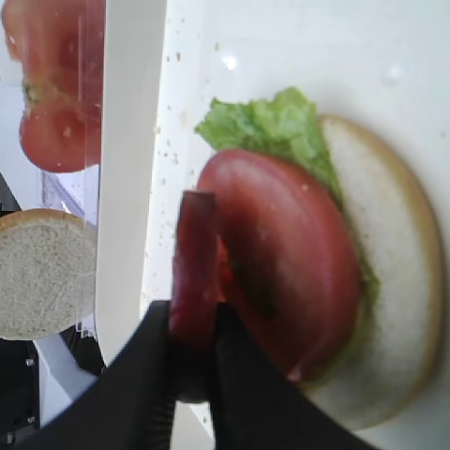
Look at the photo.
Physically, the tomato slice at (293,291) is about 5.8 cm in length.
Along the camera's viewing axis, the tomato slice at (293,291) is 11.1 cm out.
